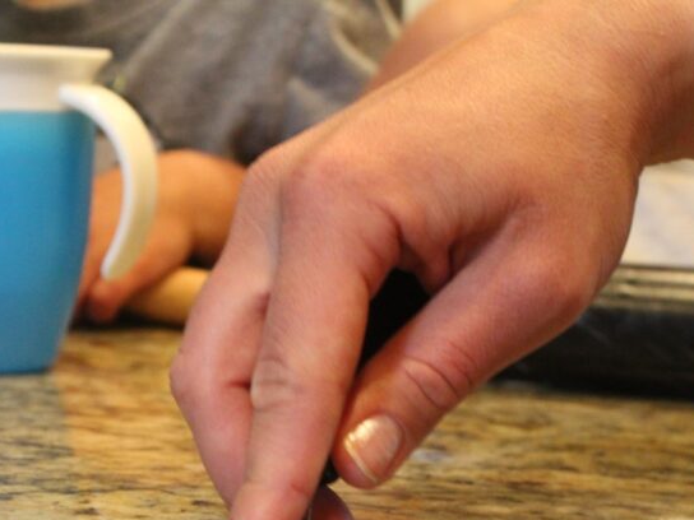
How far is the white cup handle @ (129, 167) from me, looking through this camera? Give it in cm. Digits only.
71.1
